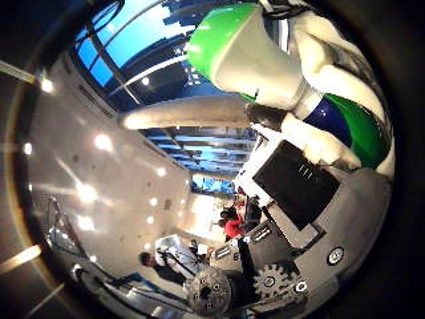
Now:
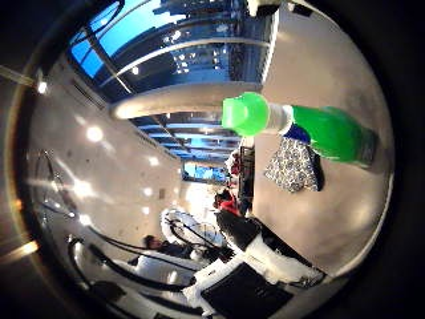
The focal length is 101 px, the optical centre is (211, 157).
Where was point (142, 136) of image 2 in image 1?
[151, 146]
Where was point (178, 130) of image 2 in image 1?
[187, 143]
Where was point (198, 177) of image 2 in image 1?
[206, 188]
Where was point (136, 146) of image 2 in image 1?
[144, 156]
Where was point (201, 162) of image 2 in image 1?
[209, 175]
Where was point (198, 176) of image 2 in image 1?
[206, 187]
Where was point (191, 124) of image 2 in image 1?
[201, 137]
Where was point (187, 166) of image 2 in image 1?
[195, 178]
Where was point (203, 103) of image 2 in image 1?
[214, 117]
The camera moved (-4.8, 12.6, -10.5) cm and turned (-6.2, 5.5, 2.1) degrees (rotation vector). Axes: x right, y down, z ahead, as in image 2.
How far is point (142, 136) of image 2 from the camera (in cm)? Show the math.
In image 1: (151, 146)
Lens distortion: too large to triangulate
Depth ≈ 359.6 cm
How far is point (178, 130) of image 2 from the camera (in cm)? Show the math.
In image 1: (187, 143)
Lens distortion: small
Without the rotation = (187, 143) rotated by (6.2, -5.5, -2.1) degrees = (175, 132)
Shift in x = 175 - 178 = -3 px, too small to triangulate
Depth ≈ 400.0 cm
